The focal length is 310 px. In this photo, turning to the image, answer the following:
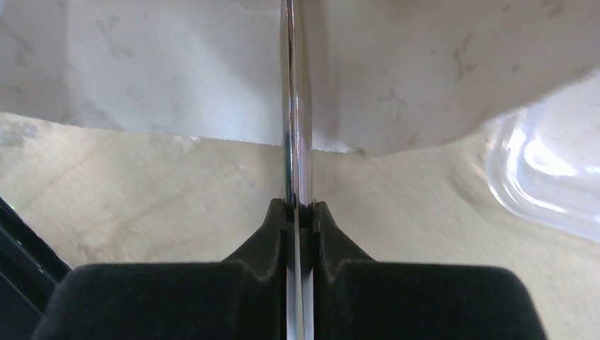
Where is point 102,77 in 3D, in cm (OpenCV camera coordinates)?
(-10.4, -4.8, 16.2)

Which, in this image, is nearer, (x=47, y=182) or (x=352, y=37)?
(x=352, y=37)

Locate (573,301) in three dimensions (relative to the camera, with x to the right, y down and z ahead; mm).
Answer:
(133, 64, 144)

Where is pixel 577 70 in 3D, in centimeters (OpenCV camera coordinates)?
(12.1, -4.3, 13.0)

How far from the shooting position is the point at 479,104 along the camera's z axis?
0.452 ft

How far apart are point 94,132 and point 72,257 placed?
0.08 meters

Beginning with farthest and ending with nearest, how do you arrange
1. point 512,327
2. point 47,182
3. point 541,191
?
point 47,182
point 541,191
point 512,327

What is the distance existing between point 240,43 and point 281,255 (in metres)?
0.11

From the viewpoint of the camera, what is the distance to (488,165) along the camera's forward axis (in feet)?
0.46

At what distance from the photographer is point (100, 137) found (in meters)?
0.17

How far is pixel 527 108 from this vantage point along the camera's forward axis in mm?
136

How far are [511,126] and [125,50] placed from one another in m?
0.19

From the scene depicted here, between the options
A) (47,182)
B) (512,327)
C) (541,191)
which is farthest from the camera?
(47,182)

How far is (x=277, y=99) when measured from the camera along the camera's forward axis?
0.494 feet

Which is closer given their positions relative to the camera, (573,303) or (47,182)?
(573,303)

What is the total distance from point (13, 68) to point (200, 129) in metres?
0.11

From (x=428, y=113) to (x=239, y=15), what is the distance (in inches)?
3.96

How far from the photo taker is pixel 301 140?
0.487ft

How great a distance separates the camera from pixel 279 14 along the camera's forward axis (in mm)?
145

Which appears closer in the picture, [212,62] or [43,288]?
[212,62]

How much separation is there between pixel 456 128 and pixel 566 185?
0.06 metres

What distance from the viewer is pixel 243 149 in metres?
0.16

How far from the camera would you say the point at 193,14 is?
0.491ft
